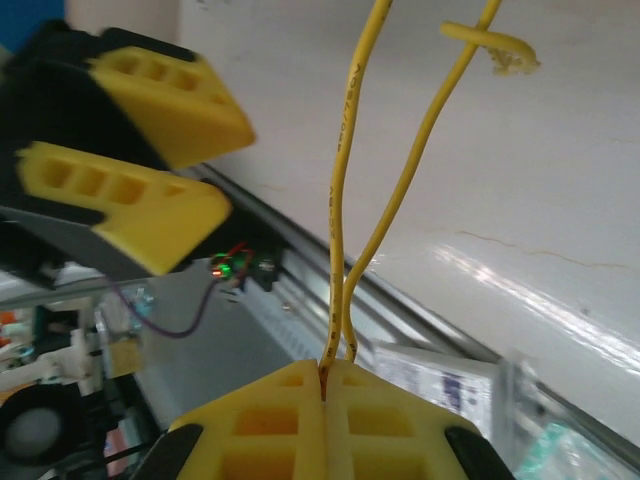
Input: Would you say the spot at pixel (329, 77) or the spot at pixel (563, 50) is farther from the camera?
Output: spot at pixel (329, 77)
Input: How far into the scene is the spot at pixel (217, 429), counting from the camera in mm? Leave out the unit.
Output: 62
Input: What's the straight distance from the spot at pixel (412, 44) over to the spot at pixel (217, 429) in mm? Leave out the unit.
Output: 292
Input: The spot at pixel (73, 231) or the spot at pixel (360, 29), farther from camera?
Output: spot at pixel (360, 29)
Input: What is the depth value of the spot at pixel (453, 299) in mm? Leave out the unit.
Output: 279
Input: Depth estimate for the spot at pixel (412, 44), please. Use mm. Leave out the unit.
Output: 283
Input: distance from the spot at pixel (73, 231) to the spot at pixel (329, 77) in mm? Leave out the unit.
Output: 281
